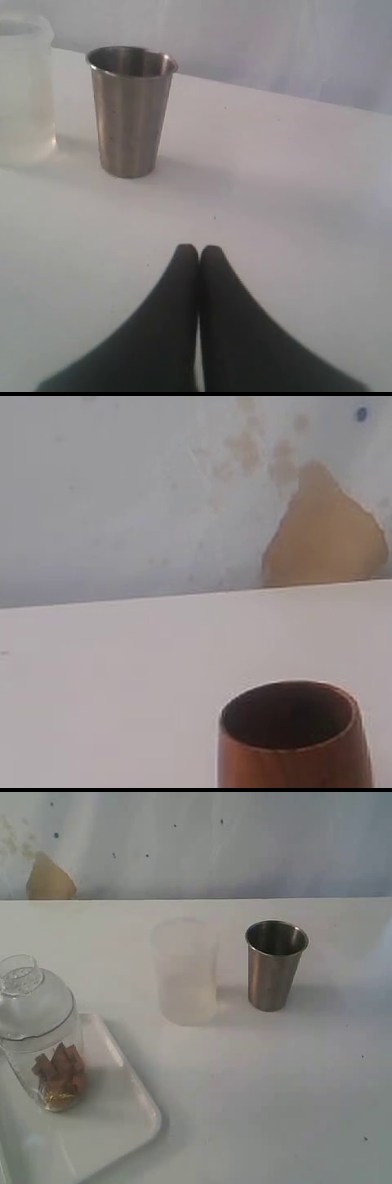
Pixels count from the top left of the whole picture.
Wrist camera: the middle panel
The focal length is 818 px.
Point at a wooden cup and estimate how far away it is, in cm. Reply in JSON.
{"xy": [294, 773], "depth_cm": 35.9}
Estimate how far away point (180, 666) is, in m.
0.613
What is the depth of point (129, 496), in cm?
70.7
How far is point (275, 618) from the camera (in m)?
0.670
